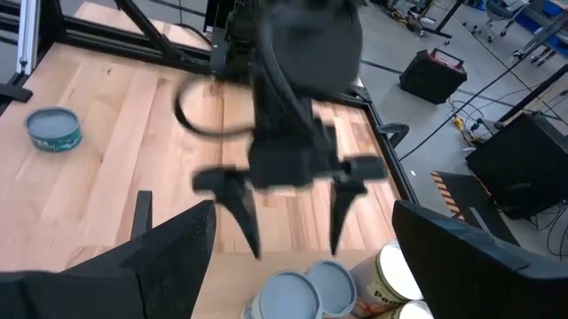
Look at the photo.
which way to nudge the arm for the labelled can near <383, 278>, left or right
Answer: Right.
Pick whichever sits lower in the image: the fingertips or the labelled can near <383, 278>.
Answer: The labelled can near <383, 278>.
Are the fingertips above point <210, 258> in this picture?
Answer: Yes.
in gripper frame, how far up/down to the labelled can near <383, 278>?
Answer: Down: 180 millimetres.
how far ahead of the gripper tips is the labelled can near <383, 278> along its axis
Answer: Roughly 159 millimetres.
